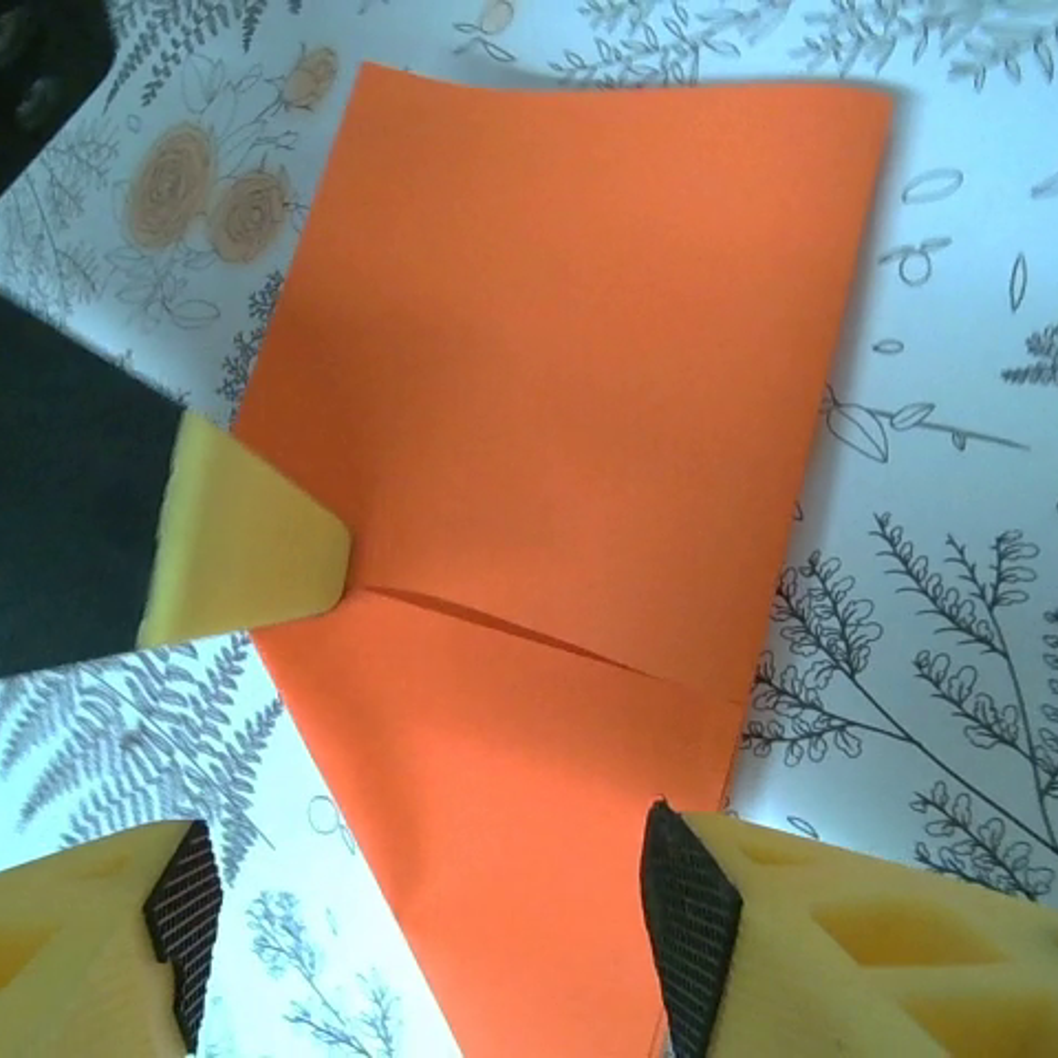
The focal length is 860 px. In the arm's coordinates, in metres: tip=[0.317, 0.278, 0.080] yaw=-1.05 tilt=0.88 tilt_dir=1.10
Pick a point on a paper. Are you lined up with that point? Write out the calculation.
Paper: pixel (571, 397)
Spot straight below the gripper: (632, 820)
Gap right in the image ~ -0.003 m
Gap up in the image ~ 0.073 m
Image right, in the arm's axes = (cos(yaw), sin(yaw)) = (cos(-1.05), sin(-1.05)) = (0.498, -0.867)
Image up, in the arm's axes = (-sin(yaw), cos(yaw)) = (0.867, 0.498)
Move = gap right * image right + gap up * image up = -0.003 * (0.498, -0.867) + 0.073 * (0.867, 0.498) = (0.062, 0.039) m
Goal = tip + move = (0.317, 0.278) + (0.062, 0.039) = (0.379, 0.317) m
Distance to move = sqrt(0.062**2 + 0.039**2) = 0.073 m
Lined up (within 0.02 m)? 0.073 >= 0.02, so no
